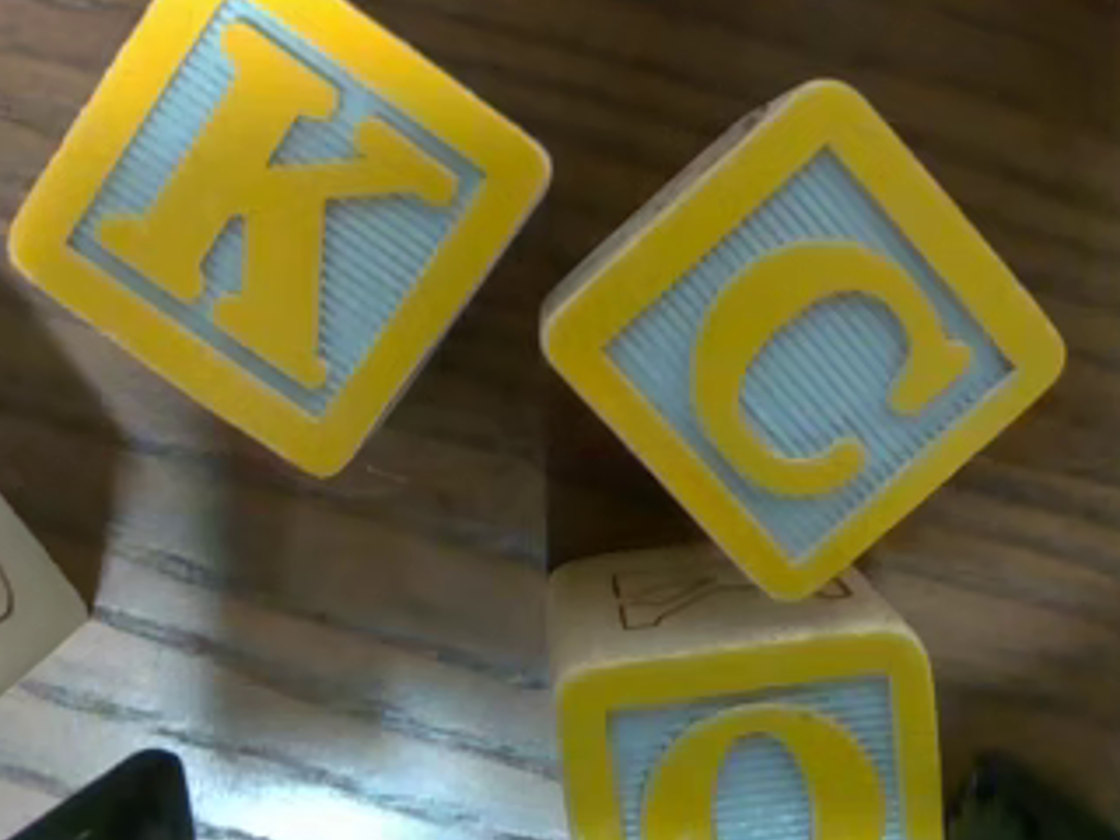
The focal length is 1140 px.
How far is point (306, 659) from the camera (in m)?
0.119
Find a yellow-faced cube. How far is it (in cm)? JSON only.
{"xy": [281, 201], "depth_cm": 8.2}
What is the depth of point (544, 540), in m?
0.118
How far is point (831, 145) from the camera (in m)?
0.083
